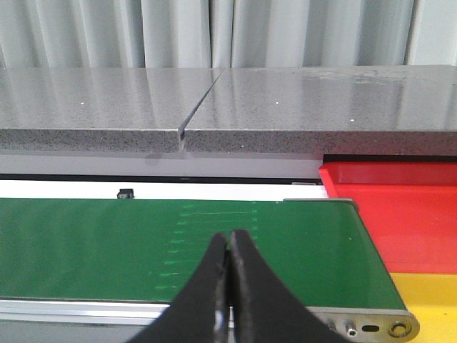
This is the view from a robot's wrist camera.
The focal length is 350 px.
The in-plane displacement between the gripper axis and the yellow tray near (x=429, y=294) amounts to 19 centimeters right and 16 centimeters down.
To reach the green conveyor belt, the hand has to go left.
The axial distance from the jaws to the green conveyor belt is 17 centimeters.
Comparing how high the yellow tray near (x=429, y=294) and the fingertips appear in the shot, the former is lower.
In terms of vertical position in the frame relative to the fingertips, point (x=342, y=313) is further down.
